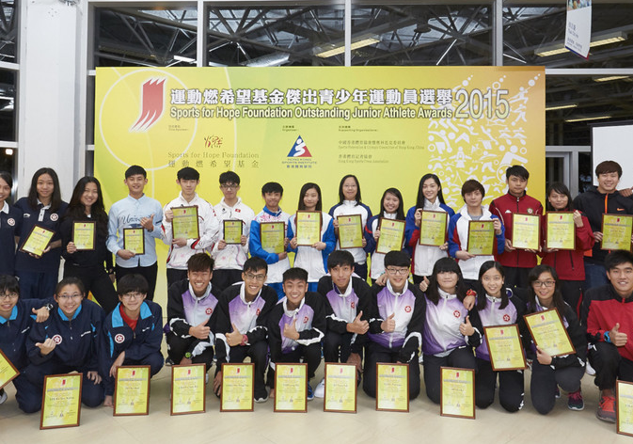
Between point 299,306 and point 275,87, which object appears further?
point 275,87

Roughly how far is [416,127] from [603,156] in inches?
81.6

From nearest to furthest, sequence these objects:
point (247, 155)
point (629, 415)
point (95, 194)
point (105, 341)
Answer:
point (629, 415), point (105, 341), point (95, 194), point (247, 155)

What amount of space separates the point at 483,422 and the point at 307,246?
6.19ft

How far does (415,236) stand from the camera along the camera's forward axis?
3697 mm

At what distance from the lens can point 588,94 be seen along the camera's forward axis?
5.75 m

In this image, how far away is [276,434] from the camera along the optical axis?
2413 mm

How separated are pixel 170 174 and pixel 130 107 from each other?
3.02ft

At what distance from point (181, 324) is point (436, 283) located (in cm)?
175

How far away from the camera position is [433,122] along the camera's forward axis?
16.8 feet

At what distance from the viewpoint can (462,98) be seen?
5105 mm

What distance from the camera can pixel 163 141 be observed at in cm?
535

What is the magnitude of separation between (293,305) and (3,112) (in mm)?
5251

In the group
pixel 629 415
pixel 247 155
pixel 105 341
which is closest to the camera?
pixel 629 415

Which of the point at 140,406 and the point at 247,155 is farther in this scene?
the point at 247,155

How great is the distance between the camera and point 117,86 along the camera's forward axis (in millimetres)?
5407

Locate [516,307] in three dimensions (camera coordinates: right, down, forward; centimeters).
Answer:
(131, 56, 288)

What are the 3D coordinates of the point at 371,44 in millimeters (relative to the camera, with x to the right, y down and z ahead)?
(711, -2289, 5895)

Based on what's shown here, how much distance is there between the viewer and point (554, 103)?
18.9 feet

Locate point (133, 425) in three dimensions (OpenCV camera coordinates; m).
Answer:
(-1.05, 1.17, 2.53)

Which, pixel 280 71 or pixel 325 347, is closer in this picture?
pixel 325 347

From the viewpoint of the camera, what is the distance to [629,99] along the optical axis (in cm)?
575

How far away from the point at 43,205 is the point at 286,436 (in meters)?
2.66
